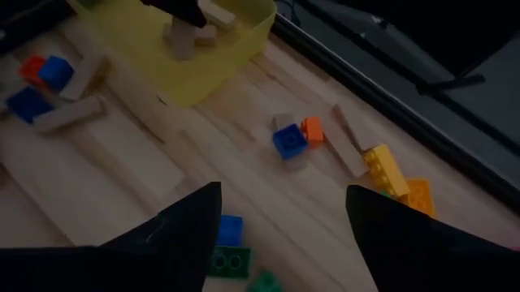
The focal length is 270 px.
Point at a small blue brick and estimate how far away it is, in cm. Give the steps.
Pixel: (289, 141)
Edge pixels: (283, 129), (296, 155)
Span in the image = √((296 − 283)² + (155 − 129)²) = 29 px
Physical span ≈ 3.5 cm
Depth = focal length × physical span ÷ span in the image = 270 × 3.5 ÷ 29 = 32.6 cm
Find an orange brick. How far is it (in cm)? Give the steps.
Pixel: (311, 124)
Edge pixels: (307, 117), (319, 144)
Span in the image = √((319 − 307)² + (144 − 117)²) = 30 px
Physical span ≈ 3.7 cm
Depth = focal length × physical span ÷ span in the image = 270 × 3.7 ÷ 30 = 33.3 cm
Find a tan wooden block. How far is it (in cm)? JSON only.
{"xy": [73, 113], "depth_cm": 32.6}
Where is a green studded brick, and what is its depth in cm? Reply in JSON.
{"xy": [231, 258], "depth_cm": 27.5}
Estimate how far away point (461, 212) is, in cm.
34.3
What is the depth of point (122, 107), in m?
0.351
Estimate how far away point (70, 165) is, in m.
0.316
